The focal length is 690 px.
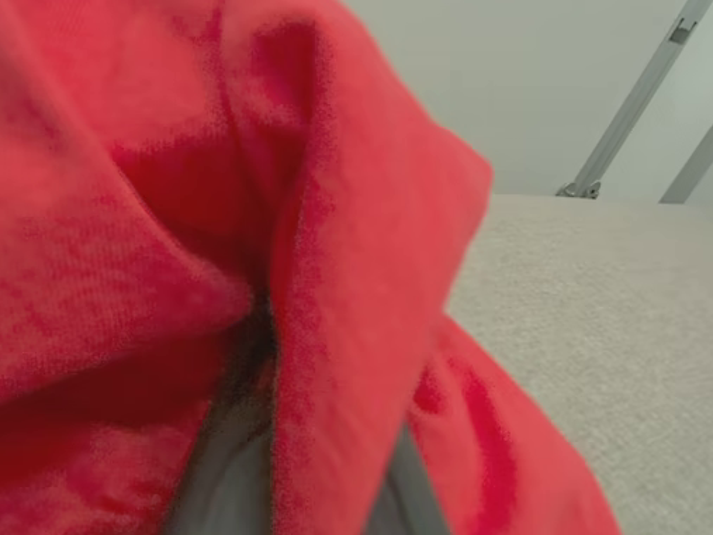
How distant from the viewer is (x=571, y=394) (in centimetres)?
28.0

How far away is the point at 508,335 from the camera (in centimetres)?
30.2

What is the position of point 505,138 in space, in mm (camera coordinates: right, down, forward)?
(207, -180, 976)

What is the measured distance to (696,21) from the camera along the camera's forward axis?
41.51 inches

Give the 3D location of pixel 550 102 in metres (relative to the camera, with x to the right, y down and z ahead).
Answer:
(0.272, -0.234, 0.988)

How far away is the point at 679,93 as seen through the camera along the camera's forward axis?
109.6 centimetres

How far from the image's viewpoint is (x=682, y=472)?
0.265 m

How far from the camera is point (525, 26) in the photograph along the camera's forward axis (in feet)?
2.813

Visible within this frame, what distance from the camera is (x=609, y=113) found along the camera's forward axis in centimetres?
110.7

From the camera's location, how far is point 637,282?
1.330 ft

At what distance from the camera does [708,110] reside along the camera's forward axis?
105.3 cm

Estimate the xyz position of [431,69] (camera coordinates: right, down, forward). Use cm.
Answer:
(8.5, -23.0, 80.4)
